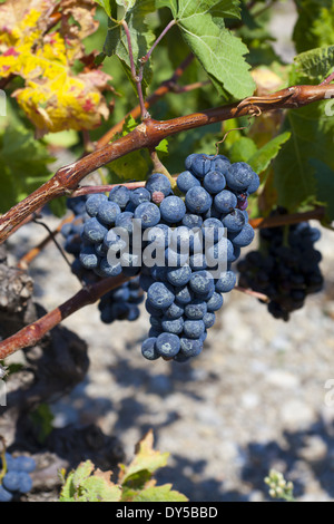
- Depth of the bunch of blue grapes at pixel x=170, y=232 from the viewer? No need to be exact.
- The depth is 20 inches.
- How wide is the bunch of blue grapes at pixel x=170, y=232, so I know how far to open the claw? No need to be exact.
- Looks like 4 inches.
